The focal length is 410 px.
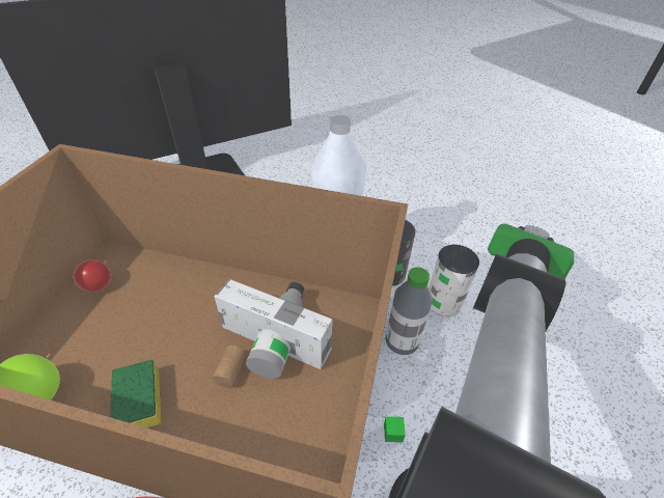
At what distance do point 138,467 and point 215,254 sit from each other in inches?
16.36

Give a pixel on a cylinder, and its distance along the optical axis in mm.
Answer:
(229,366), 618 mm

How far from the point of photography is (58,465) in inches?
21.55

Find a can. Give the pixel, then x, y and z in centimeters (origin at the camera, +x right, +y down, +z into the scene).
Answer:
(452, 279), at (19.6, 5.0, 66.4)

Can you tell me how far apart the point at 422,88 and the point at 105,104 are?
1019 millimetres

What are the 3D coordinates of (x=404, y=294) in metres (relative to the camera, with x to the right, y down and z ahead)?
(0.105, 0.066, 0.597)

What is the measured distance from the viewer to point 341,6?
2117 millimetres

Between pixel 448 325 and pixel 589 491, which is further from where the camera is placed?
pixel 448 325

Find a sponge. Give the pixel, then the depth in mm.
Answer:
(136, 394), 581 mm

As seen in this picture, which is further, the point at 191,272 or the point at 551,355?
the point at 191,272

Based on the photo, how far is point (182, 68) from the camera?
0.800 metres

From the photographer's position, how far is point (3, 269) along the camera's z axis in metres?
0.638

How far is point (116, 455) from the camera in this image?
0.430 m

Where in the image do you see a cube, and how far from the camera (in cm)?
(394, 429), 56.6 cm

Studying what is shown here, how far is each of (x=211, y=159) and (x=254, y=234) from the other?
17.05 inches

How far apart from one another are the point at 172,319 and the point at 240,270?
0.153 m

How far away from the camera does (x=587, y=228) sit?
91.5 cm

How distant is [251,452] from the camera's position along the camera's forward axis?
56.1 centimetres

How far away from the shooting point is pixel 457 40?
5.849 feet

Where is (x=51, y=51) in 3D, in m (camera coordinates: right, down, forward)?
(-0.482, -0.339, 0.704)
